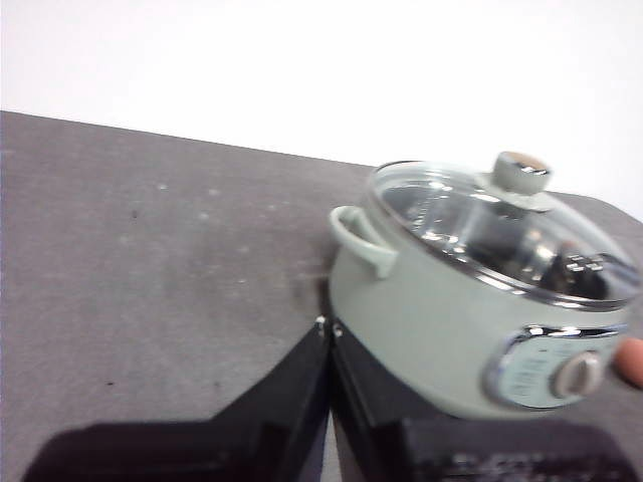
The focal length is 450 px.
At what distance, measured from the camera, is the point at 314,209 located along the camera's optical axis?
2.166 ft

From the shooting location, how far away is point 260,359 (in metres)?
0.376

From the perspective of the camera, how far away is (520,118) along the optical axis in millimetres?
942

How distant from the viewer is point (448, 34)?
2.626 feet

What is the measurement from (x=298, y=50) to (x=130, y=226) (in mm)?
421

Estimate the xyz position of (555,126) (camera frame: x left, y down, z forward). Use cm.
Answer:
(-48.3, -24.7, 97.9)

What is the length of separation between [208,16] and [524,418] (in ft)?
2.161

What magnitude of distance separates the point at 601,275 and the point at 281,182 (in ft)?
1.506

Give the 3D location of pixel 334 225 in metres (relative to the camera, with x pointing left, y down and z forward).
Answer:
(-0.004, -0.012, 0.347)

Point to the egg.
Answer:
(633, 363)

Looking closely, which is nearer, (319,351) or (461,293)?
(319,351)

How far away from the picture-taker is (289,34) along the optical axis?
2.382 ft

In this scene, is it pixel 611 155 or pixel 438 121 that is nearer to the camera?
pixel 438 121

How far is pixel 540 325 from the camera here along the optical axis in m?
0.305

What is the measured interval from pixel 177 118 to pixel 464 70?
1.711 feet

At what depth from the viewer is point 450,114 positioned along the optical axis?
0.890 m

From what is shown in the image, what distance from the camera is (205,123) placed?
0.764 meters

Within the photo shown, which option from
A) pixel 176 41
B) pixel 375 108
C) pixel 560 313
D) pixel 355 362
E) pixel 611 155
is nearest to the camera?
pixel 355 362
